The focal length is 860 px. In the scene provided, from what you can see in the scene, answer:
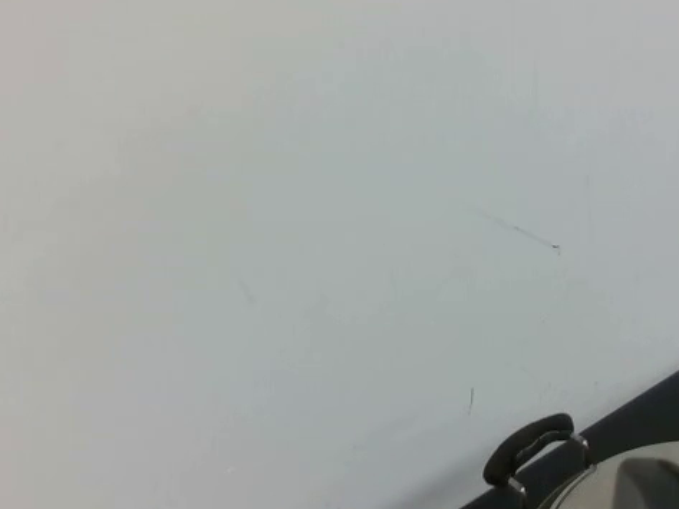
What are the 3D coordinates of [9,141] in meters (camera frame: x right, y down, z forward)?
(-0.171, -0.059, 0.457)

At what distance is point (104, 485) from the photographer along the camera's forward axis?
55.7cm

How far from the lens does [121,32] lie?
0.466m

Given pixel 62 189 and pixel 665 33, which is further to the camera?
pixel 665 33

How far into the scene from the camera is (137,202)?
1.654ft

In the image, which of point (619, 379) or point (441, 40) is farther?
point (619, 379)

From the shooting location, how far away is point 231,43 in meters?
0.498

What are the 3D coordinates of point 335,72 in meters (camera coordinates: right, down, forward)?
(-0.003, -0.111, 0.538)

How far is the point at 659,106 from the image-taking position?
68.6cm

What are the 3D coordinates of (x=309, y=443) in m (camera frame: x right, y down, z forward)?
(-0.022, 0.140, 0.633)

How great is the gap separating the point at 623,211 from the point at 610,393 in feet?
0.584

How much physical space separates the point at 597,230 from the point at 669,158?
8.4 cm

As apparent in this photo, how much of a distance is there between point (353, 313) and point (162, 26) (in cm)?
23.8

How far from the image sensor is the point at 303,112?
1.758 feet

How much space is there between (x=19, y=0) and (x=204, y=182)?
5.50 inches

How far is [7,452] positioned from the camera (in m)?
0.515

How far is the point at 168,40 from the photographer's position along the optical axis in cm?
48.0

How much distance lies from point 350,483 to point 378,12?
351 mm

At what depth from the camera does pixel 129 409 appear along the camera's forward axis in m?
0.548
